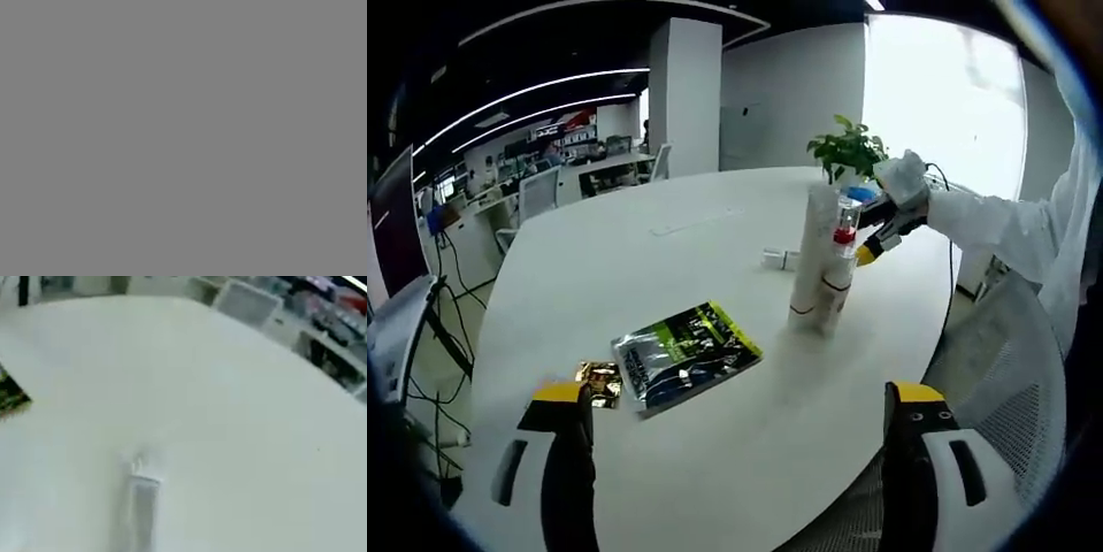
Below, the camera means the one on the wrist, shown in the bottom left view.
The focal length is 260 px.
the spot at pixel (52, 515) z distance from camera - 171 millimeters
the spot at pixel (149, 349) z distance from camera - 474 millimeters
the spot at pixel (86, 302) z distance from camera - 653 millimeters
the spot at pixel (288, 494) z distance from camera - 281 millimeters
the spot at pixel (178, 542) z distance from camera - 190 millimeters
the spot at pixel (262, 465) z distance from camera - 306 millimeters
